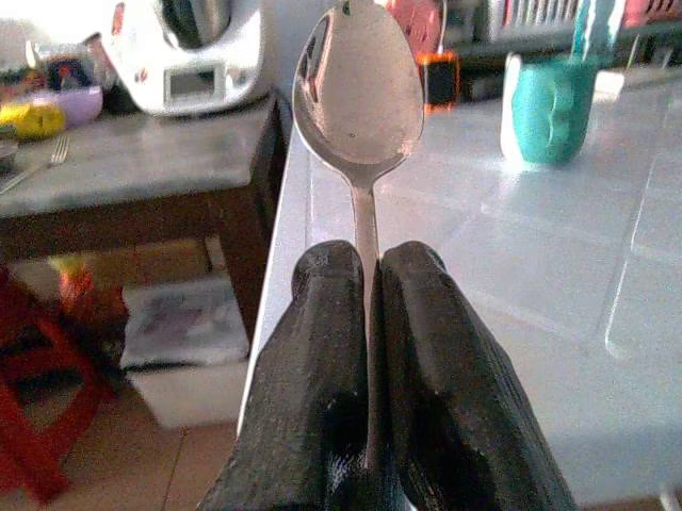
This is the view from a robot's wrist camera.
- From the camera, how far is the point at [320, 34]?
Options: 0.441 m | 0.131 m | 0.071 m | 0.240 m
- 0.131 m
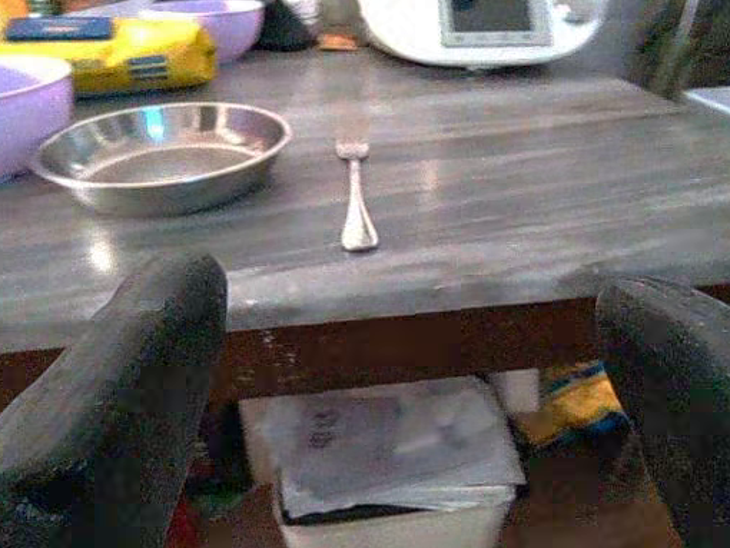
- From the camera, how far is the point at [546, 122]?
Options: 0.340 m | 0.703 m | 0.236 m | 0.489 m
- 0.489 m
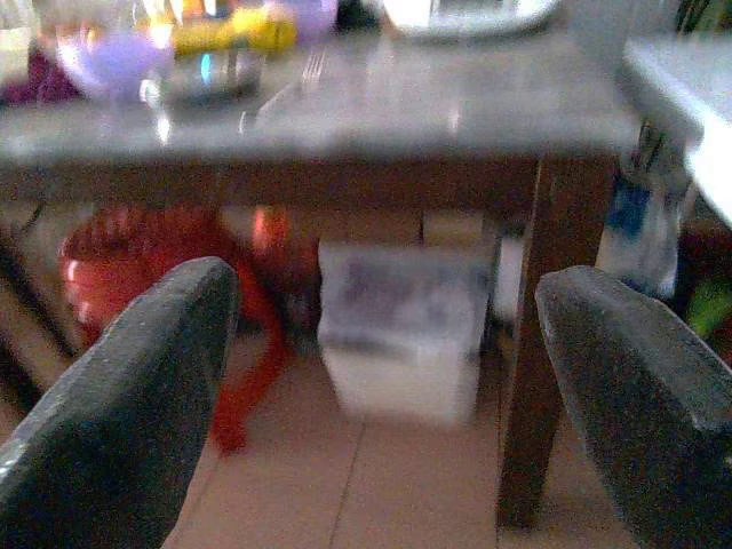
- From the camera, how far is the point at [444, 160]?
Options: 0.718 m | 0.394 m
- 0.394 m
